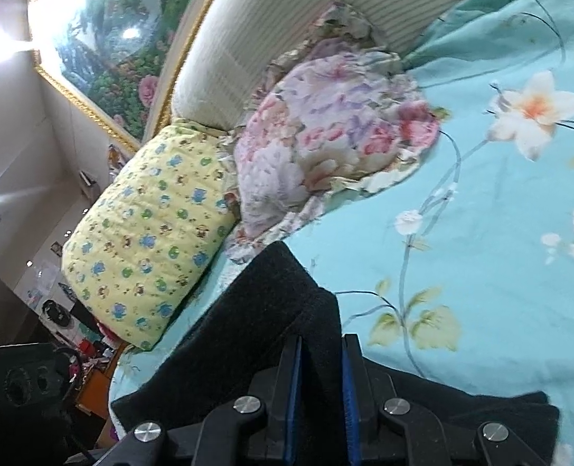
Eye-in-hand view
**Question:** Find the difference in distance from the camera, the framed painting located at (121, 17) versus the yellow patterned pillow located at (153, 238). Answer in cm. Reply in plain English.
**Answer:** Relative to the yellow patterned pillow located at (153, 238), the framed painting located at (121, 17) is further back by 15.8 cm.

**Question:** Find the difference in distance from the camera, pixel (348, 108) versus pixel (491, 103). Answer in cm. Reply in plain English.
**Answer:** Relative to pixel (491, 103), pixel (348, 108) is further back by 12.7 cm.

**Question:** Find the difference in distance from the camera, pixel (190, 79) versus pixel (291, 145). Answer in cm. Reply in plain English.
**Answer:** Relative to pixel (291, 145), pixel (190, 79) is further back by 18.5 cm.

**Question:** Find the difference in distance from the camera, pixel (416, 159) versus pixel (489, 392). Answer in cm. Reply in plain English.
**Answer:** Relative to pixel (489, 392), pixel (416, 159) is further back by 20.9 cm.

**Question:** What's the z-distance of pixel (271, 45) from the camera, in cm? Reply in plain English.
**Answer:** The picture puts pixel (271, 45) at a depth of 48.5 cm.

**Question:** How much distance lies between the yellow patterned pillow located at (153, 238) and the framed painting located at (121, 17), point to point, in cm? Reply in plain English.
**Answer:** The distance of the yellow patterned pillow located at (153, 238) from the framed painting located at (121, 17) is about 82.9 cm.

